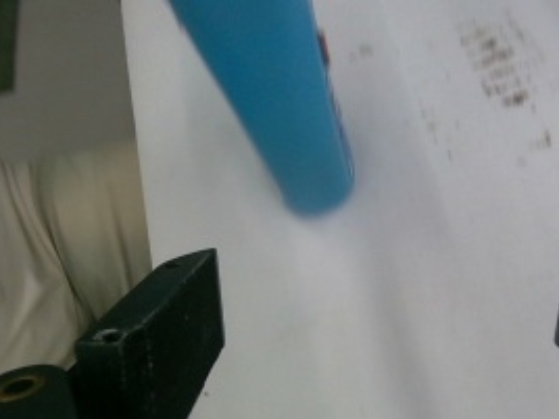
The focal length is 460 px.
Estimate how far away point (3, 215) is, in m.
0.390
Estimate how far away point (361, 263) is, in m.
0.253
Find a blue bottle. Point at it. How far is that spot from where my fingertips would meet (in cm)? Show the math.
Where the fingertips would meet: pixel (383, 276), depth ≈ 11.2 cm
Blue bottle: pixel (255, 36), depth ≈ 13.5 cm
Ahead = object depth − fingertip depth = 13.5 − 11.2 = 2.3 cm
Right of the fingertips ≈ -3.6 cm
Down from the fingertips ≈ -7.0 cm
Total distance = √(ahead² + right² + down²) = √(2.3² + (-3.6)² + (-7.0)²) = 8.2 cm
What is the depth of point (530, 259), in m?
0.243
